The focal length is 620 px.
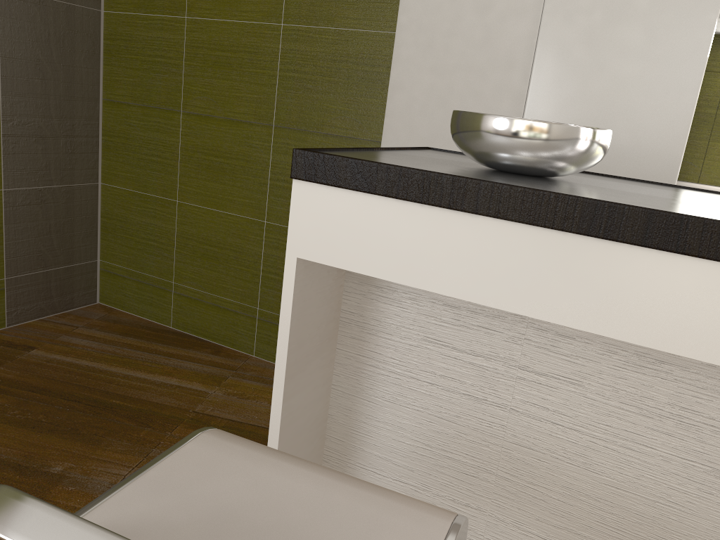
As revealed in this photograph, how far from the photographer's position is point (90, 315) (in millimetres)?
3225

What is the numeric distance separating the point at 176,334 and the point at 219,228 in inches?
23.9

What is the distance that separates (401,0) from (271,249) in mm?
1180

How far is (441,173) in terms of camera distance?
995 millimetres

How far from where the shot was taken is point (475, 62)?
226cm

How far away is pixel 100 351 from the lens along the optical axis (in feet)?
9.29

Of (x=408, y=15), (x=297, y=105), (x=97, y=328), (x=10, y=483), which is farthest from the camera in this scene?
(x=97, y=328)

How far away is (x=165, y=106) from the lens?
2952mm

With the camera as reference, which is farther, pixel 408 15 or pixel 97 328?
pixel 97 328

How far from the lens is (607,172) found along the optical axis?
213cm

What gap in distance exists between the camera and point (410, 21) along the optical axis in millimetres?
2344

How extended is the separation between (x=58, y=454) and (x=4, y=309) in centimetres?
118

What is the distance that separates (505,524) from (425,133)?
1.53 m

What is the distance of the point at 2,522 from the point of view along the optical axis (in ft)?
1.76

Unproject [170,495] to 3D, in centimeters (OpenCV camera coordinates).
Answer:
(-23, 27, 76)

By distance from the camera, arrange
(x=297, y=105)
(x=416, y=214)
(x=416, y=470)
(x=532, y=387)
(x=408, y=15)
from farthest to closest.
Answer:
(x=297, y=105) → (x=408, y=15) → (x=416, y=470) → (x=532, y=387) → (x=416, y=214)

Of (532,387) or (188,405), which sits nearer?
(532,387)

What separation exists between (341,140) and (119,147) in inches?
50.1

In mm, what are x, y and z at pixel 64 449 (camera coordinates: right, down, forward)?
(-982, 597, 2072)

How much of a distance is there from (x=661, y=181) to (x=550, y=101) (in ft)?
1.50

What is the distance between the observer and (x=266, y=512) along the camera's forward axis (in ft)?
2.46

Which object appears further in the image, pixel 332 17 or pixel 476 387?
pixel 332 17

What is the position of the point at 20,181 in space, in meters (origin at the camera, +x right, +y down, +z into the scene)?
(-1.55, -0.41, 2.84)
